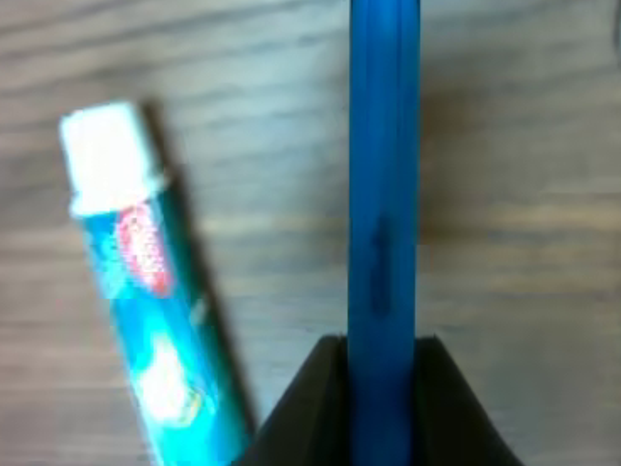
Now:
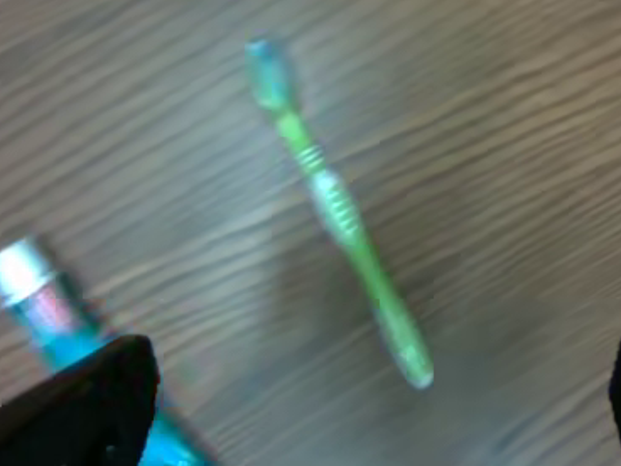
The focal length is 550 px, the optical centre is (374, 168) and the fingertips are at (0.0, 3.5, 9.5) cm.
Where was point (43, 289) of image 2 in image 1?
[138, 207]
